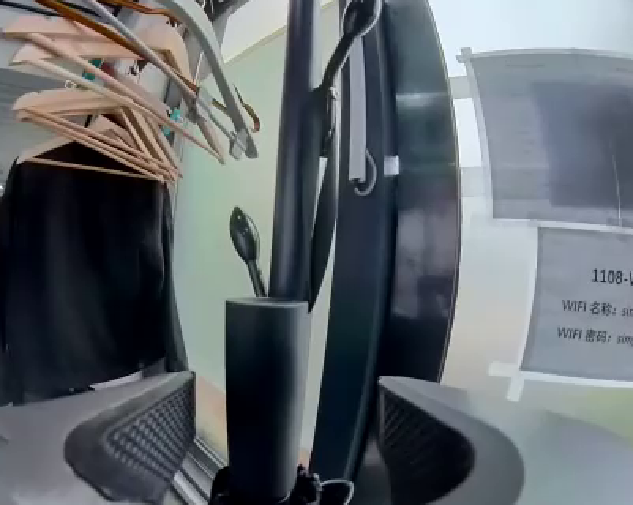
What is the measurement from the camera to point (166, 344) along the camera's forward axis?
0.628 metres

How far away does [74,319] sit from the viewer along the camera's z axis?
422 mm

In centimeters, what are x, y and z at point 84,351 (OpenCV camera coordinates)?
(-61.4, 27.0, 43.7)

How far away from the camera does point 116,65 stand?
279 mm

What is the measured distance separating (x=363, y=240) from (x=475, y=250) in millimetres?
174

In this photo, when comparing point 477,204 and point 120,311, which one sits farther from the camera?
point 120,311

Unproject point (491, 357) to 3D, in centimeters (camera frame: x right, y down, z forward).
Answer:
(26.9, 15.5, 31.0)

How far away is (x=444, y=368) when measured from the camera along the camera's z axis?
34.7 cm

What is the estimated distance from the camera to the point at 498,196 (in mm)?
320

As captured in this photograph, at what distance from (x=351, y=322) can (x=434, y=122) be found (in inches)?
14.04

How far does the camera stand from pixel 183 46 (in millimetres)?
279

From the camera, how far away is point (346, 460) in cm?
35.2

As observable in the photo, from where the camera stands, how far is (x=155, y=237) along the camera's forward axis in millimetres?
584

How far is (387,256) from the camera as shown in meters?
0.360

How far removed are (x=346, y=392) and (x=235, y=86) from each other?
97.5 cm

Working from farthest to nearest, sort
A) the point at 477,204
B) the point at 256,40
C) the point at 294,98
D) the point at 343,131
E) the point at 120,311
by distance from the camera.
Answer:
the point at 256,40
the point at 120,311
the point at 343,131
the point at 477,204
the point at 294,98

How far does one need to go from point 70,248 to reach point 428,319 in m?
0.801

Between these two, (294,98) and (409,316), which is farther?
(409,316)

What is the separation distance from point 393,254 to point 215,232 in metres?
0.563

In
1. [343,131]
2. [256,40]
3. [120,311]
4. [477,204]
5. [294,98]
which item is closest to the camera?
[294,98]

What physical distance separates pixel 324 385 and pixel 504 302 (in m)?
0.310

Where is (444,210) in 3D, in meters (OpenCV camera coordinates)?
(0.199, -0.064, 0.354)

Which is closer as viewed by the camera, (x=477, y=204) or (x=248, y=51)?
(x=477, y=204)
